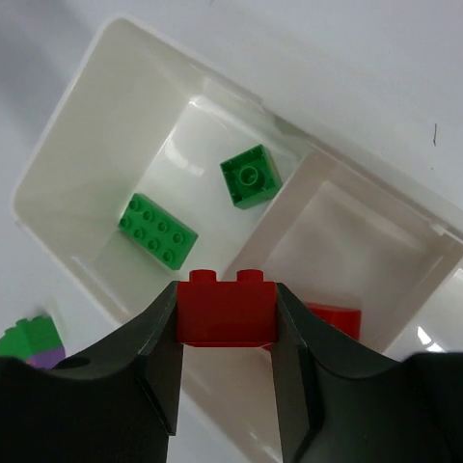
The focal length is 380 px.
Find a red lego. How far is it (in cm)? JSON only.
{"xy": [221, 313], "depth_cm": 11.8}
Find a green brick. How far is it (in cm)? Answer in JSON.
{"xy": [146, 222], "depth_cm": 29.0}
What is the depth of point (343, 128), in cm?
25.1
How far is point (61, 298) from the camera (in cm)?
34.1
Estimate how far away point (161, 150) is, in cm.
30.4
